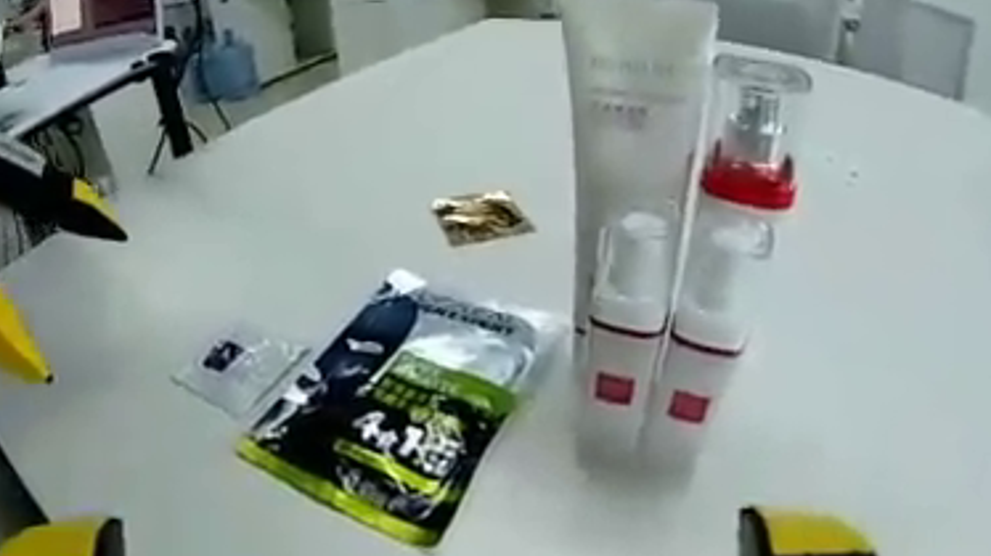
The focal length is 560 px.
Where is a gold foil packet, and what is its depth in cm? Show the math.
Location: (470, 218)
Edges: (440, 224), (521, 208)
Size in pixels = √((521 − 440)² + (224 − 208)²) = 83 px
Real size ≈ 6.4 cm
Distance from the camera = focal length × real size / size in pixels = 560 × 6.4 / 83 = 43.2 cm
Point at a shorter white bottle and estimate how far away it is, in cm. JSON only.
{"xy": [629, 305], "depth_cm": 18.0}
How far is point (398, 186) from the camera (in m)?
0.482
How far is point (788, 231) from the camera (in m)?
0.365
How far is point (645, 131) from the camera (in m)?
0.193
